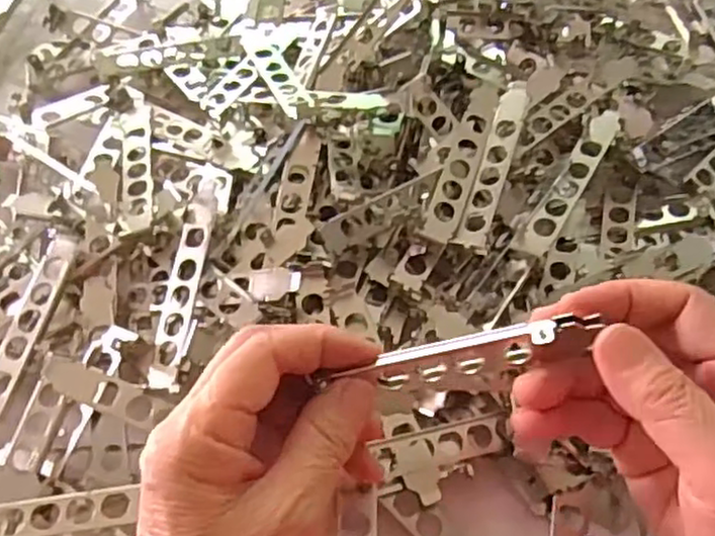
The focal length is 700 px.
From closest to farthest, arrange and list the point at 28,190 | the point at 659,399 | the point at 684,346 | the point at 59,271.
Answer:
1. the point at 659,399
2. the point at 684,346
3. the point at 59,271
4. the point at 28,190

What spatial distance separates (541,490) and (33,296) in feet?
0.941

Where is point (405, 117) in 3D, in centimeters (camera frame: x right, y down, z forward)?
(2.9, -9.1, 42.7)

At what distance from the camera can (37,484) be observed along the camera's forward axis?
1.153ft

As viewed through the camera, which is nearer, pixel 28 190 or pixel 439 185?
pixel 439 185

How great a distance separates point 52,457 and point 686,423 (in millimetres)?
293

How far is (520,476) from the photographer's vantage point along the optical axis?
14.05 inches

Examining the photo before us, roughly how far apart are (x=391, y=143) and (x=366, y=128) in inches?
0.71

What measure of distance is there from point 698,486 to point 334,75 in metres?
0.326

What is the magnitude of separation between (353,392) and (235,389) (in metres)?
0.049

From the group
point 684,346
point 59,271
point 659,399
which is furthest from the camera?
point 59,271

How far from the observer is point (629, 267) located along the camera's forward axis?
0.376 m

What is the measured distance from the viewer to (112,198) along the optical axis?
409mm

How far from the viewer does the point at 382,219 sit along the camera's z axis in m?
0.405

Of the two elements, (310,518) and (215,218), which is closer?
(310,518)

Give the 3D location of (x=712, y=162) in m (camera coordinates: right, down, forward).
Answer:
(0.230, -0.068, 0.444)

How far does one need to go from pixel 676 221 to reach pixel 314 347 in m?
0.256

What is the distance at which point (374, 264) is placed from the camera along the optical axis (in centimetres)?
40.6

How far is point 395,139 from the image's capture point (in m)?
0.425

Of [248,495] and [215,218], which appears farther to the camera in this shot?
[215,218]

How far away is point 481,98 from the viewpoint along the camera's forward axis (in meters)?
0.433

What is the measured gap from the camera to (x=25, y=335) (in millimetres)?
380

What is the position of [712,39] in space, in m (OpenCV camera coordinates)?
(0.264, -0.170, 0.511)
